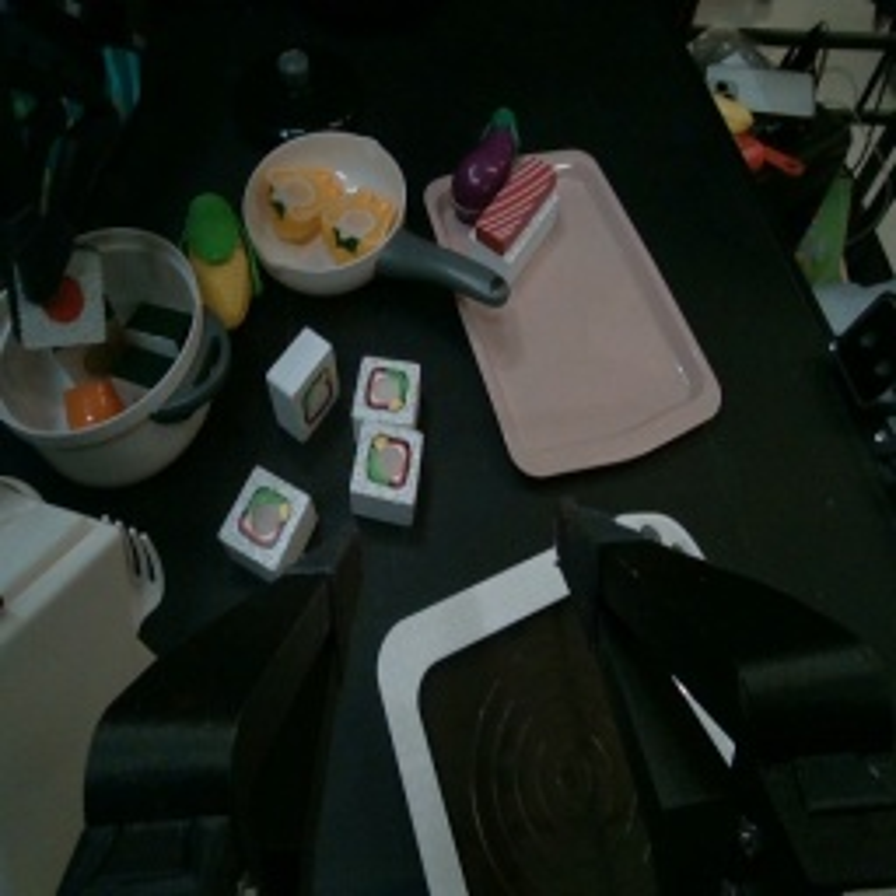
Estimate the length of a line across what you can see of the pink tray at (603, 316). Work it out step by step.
Real span ≈ 16.1 cm
Opposite edges: (469, 342), (660, 274)
Span in pixels = √((660 − 469)² + (342 − 274)²) = 203 px
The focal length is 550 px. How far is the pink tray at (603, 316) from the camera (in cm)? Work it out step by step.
Depth = focal length × real span / span in pixels = 550 × 16.1 / 203 = 43.6 cm
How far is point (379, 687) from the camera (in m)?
0.305
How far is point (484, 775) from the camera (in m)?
0.292
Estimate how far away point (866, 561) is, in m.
0.356
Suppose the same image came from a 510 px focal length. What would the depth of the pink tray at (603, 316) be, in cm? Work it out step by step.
Depth = focal length × real span / span in pixels = 510 × 16.1 / 203 = 40.4 cm
